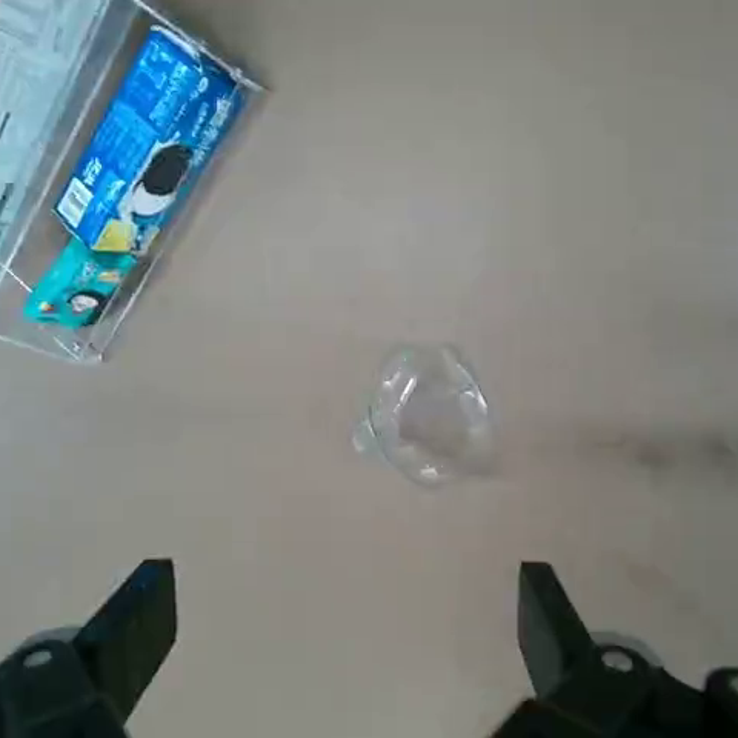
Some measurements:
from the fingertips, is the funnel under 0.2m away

No.

